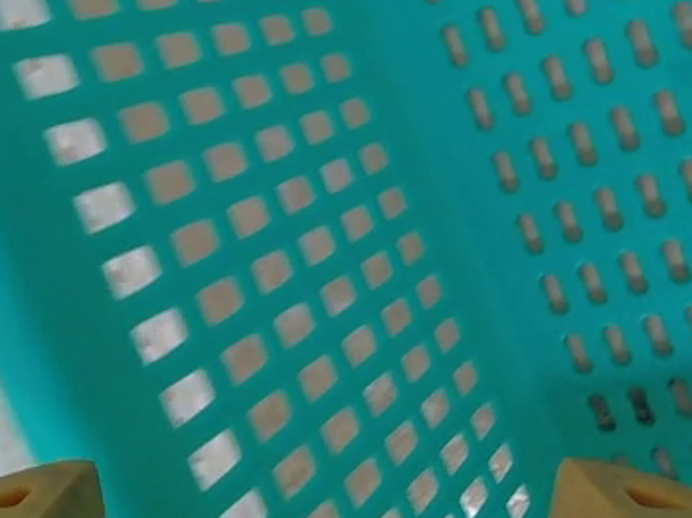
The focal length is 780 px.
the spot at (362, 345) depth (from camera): 16.5 centimeters
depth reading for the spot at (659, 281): 17.4 centimeters
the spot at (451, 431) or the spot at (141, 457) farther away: The spot at (451, 431)
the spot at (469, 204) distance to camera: 18.5 centimeters
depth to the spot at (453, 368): 18.3 centimeters
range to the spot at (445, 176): 18.6 centimeters
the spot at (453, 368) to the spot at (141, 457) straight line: 8.1 centimeters
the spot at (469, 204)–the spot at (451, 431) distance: 5.3 centimeters
